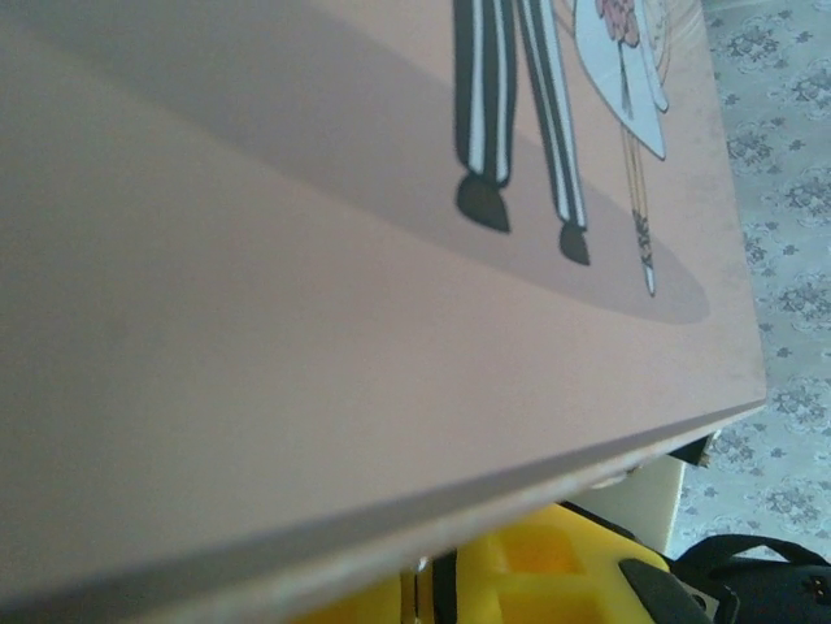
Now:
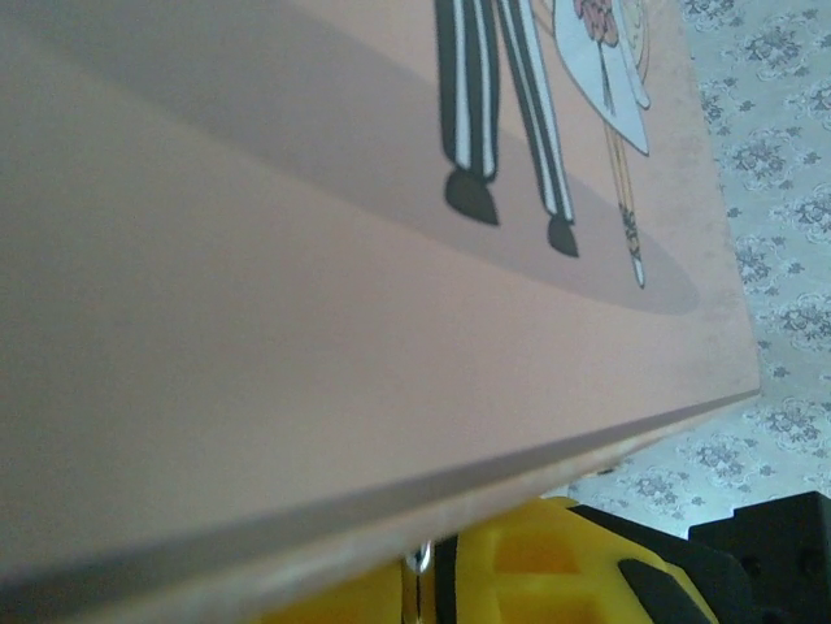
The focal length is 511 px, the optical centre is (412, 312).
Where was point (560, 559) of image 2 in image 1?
on the gripper
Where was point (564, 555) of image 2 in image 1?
on the gripper
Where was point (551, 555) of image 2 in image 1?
on the gripper
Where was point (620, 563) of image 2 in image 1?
on the gripper
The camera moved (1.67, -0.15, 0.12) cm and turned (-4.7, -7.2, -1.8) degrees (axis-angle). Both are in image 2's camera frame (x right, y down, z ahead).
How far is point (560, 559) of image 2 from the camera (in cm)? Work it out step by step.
Match in image 1: it moves with the camera, so can't triangulate
Estimated depth ≈ 6.4 cm
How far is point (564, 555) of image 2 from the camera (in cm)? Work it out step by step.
Match in image 1: it moves with the camera, so can't triangulate
Estimated depth ≈ 6.4 cm
